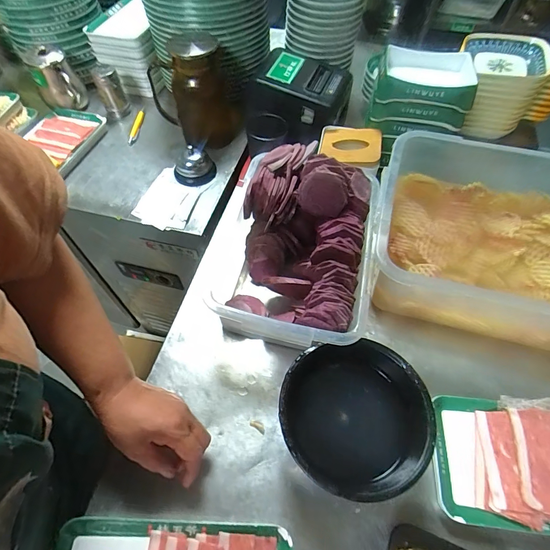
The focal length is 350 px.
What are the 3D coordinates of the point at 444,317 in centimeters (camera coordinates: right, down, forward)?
(25.0, 6.3, 51.1)

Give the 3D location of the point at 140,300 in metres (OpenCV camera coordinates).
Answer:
(-0.373, 0.070, 0.957)

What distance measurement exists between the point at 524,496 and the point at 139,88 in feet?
3.275

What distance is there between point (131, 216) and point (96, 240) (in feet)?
0.544

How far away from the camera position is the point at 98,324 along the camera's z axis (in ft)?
1.215

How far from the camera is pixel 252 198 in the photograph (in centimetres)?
54.2

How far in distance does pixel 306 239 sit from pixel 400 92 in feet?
1.142

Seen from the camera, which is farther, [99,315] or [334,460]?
[334,460]

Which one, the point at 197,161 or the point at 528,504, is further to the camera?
the point at 197,161

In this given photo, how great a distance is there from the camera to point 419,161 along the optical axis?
63.6 cm

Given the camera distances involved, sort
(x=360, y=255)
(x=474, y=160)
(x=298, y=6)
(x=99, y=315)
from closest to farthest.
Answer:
(x=99, y=315) → (x=360, y=255) → (x=474, y=160) → (x=298, y=6)

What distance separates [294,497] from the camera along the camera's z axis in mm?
413

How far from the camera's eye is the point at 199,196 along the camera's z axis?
64.4 cm

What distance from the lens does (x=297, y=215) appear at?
1.703 feet

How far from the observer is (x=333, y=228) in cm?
49.4

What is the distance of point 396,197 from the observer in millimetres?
605

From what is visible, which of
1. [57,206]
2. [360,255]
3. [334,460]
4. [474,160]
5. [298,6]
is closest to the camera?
[57,206]

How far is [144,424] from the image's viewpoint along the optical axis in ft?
1.193

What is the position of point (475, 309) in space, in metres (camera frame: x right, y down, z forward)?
(0.267, 0.046, 0.460)

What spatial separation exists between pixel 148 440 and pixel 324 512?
0.222 metres

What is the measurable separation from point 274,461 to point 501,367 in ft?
1.153

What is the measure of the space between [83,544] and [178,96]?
72.7 centimetres

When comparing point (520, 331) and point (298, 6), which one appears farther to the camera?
point (298, 6)
